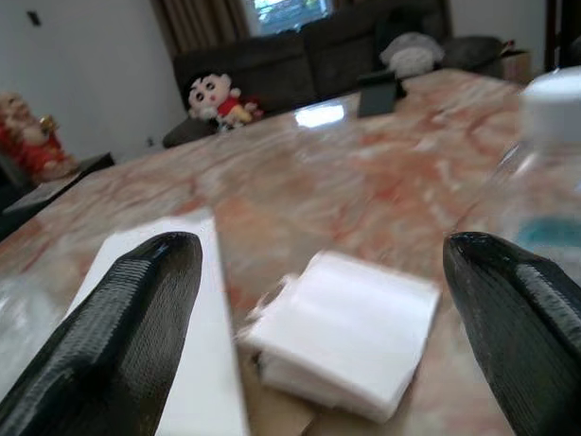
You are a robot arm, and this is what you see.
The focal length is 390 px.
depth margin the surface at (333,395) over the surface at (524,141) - 4.4 centimetres
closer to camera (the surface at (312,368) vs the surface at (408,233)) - the surface at (312,368)
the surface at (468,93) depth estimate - 61.8 centimetres
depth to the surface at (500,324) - 7.5 centimetres
